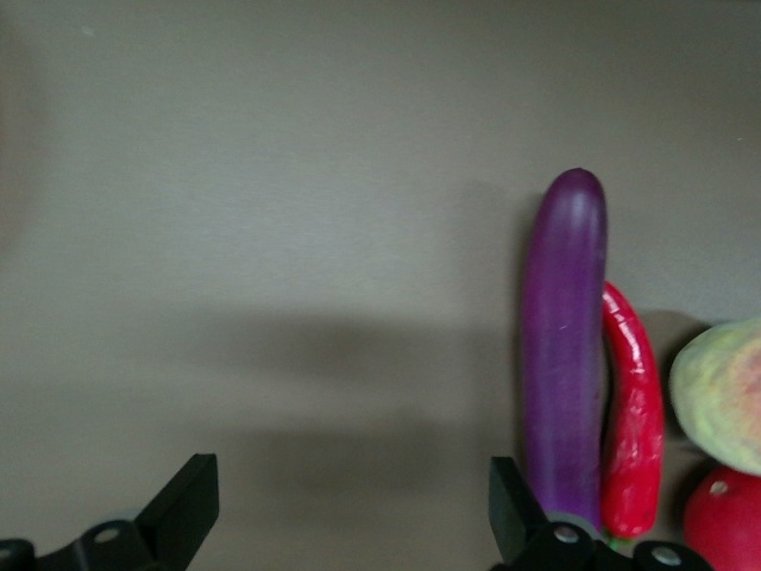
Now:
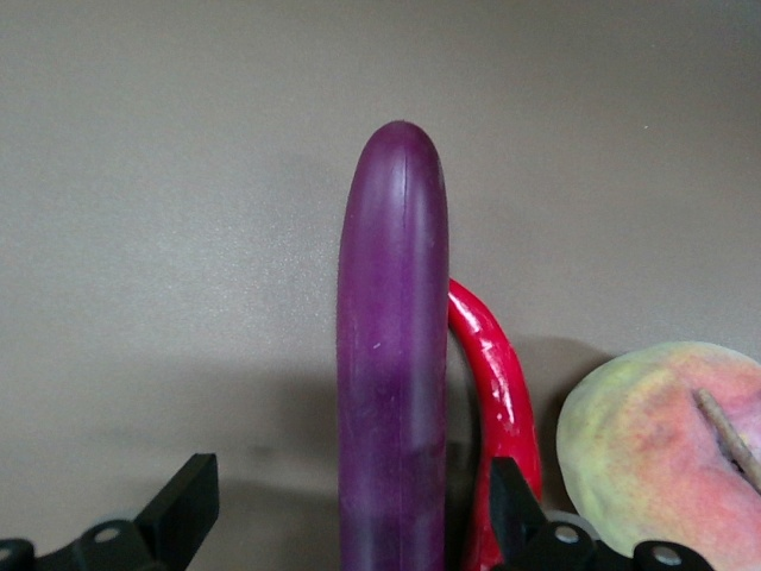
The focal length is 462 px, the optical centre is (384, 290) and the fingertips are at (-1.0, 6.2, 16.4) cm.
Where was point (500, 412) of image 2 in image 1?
[633, 367]
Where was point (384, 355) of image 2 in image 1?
[567, 333]
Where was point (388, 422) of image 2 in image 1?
[569, 378]
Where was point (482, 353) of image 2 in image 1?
[619, 327]
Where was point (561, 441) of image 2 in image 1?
[678, 386]
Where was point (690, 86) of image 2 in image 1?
out of view
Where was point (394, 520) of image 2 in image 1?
[573, 440]
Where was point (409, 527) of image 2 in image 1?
[582, 445]
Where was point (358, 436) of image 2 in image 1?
[547, 387]
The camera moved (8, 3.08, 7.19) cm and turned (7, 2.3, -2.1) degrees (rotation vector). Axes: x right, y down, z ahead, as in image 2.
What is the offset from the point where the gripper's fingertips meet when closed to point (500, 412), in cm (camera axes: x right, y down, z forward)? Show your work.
Same point in image 1: (633, 367)
Lens distortion: small
Without the rotation = (633, 367) rotated by (-7, -2.3, 2.1) degrees = (612, 433)
Disparity in x = 612 - 500 = 112 px
Pixels from centre = 612 - 384 = 228 px
Depth = (focal length * move right - pixels from centre * move ahead) / disparity = (462 * 8 - 228 * 7.19) / 112 = (3696 - 1639.32) / 112 = 2056.68 / 112 = 18.4 cm
Right of the camera = (x - centre x) * depth / focal length = (500 - 384) * 18.4 / 462 = 4.6 cm
Down from the camera = (y - centre y) * depth / focal length = (412 - 290) * 18.4 / 462 = 4.9 cm
Offset = (right, down, depth) - fingertips = (4.6, 4.9, 18.4) - (-1.0, 6.2, 16.4) = (5.6, -1.3, 2.0) cm
Is that point where the fingertips would close? no
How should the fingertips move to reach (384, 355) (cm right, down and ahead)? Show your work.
Same point in image 1: (567, 333)
Lens distortion: small
Without the rotation = (567, 333) rotated by (-7, -2.3, 2.1) degrees = (547, 396)
Disparity in x = 547 - 384 = 163 px
Pixels from centre = 547 - 384 = 163 px
Depth = (focal length * move right - pixels from centre * move ahead) / disparity = (462 * 8 - 163 * 7.19) / 163 = (3696 - 1171.97) / 163 = 2524.03 / 163 = 15.5 cm
Right of the camera = (x - centre x) * depth / focal length = (384 - 384) * 15.5 / 462 = 0.0 cm
Down from the camera = (y - centre y) * depth / focal length = (355 - 290) * 15.5 / 462 = 2.2 cm
Offset = (right, down, depth) - fingertips = (0.0, 2.2, 15.5) - (-1.0, 6.2, 16.4) = (1.0, -4.0, -0.9) cm
Is that point where the fingertips would close? no
